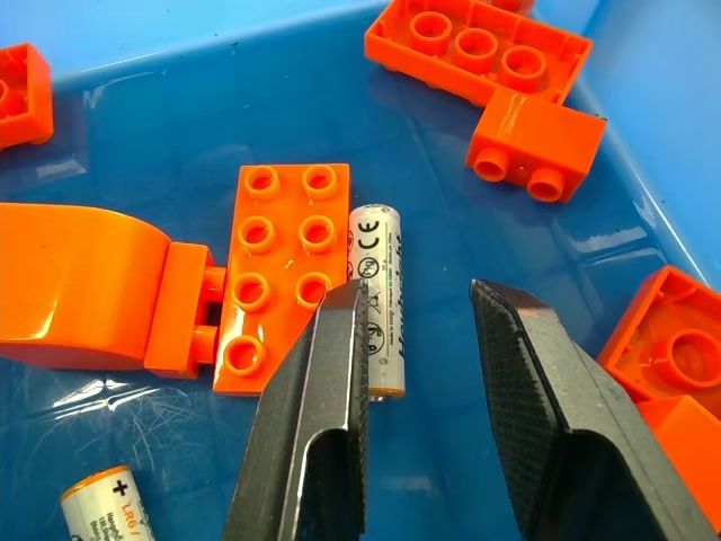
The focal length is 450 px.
Prompt: which is nearer, the spot at pixel (438, 244) or the spot at pixel (288, 89)
Return JSON.
Response: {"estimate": "spot at pixel (438, 244)"}

Prompt: What is the distance between the spot at pixel (526, 495) and the spot at pixel (314, 404), measured point to point, in cm? A rough figure will do. Return JSON.
Response: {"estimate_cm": 4}

Prompt: What is the depth value of the spot at pixel (648, 362), in cm? A rough figure will do. Return JSON.
Response: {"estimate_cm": 11}

Prompt: Looking at this photo, what's the depth of the spot at pixel (94, 148), in cm? A rough figure will do. Return JSON.
Response: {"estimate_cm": 14}

Prompt: I want to know how far the spot at pixel (526, 495) is from the camera. Give it in cm. A rough figure will do. Return JSON.
Response: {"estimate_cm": 7}

Prompt: Which of the spot at pixel (246, 303) and the spot at pixel (314, 404) is at the front, depth-wise? Return JSON.
Response: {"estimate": "spot at pixel (314, 404)"}

